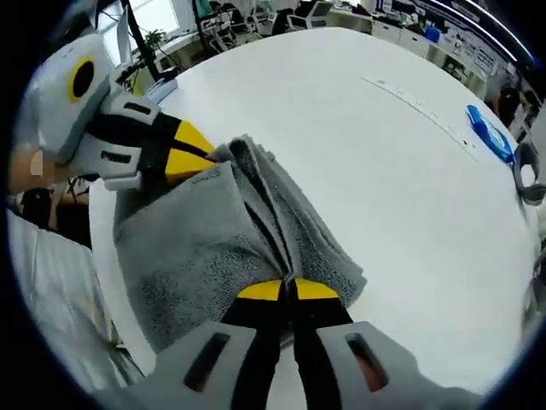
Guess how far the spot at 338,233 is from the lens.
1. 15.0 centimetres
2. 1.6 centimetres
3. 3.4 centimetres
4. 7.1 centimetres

1. 15.0 centimetres

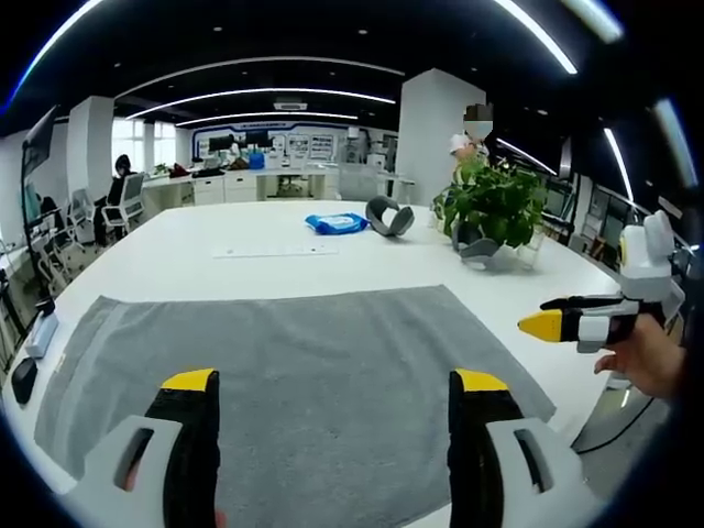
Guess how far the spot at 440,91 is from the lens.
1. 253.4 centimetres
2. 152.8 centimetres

1. 253.4 centimetres

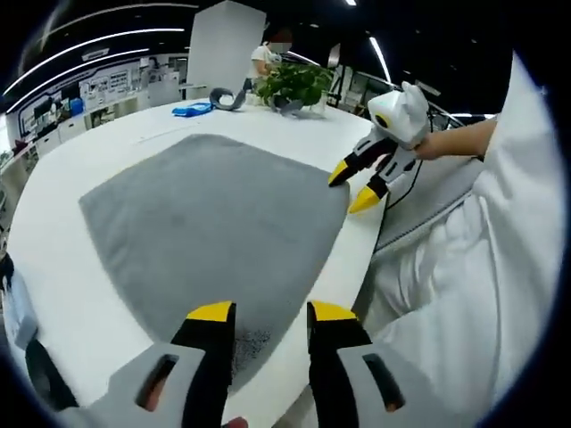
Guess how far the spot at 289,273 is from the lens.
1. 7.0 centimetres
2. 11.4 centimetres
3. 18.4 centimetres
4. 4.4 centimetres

3. 18.4 centimetres

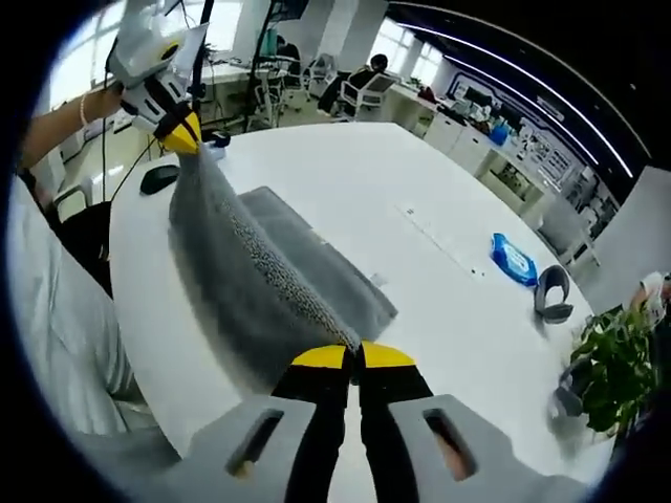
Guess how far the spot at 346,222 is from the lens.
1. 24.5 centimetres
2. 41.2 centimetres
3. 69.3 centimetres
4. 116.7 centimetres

2. 41.2 centimetres

